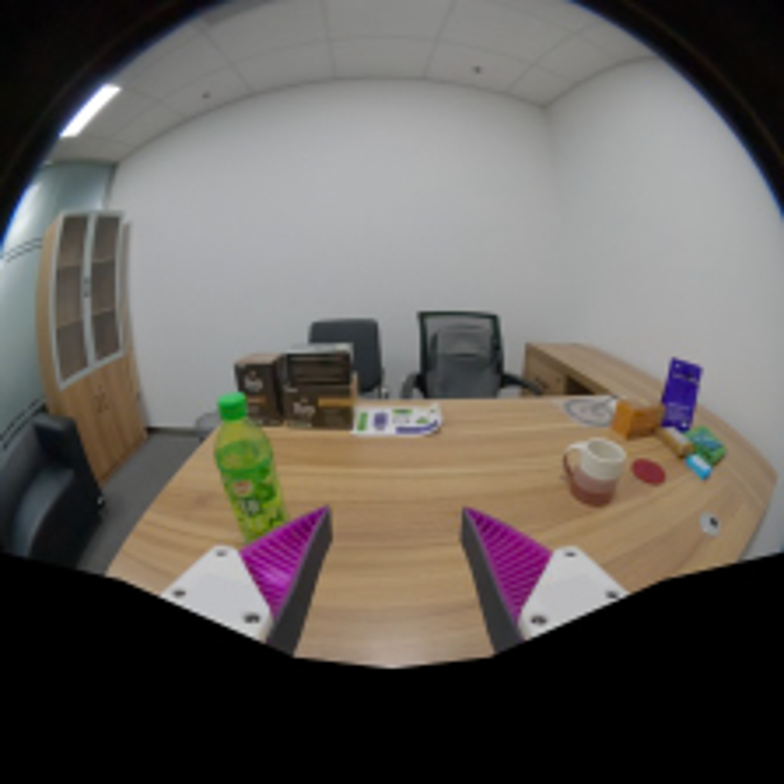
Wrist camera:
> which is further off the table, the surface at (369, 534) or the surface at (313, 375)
the surface at (313, 375)
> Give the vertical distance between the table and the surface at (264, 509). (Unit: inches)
3.2 inches
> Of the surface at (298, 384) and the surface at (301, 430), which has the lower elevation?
the surface at (301, 430)
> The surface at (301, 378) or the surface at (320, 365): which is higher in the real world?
the surface at (320, 365)
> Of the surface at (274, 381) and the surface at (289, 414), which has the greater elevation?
the surface at (274, 381)
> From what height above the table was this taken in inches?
11.9 inches
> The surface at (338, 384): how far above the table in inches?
3.9 inches
